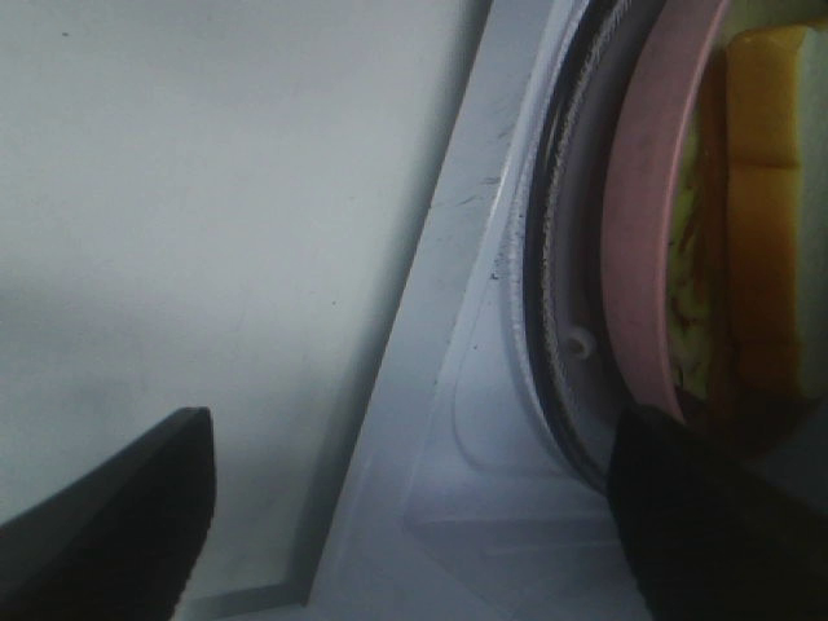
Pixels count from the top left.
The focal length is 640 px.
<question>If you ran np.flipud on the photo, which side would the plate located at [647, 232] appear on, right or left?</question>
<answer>right</answer>
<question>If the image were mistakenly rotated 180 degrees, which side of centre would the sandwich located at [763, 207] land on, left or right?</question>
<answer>left</answer>
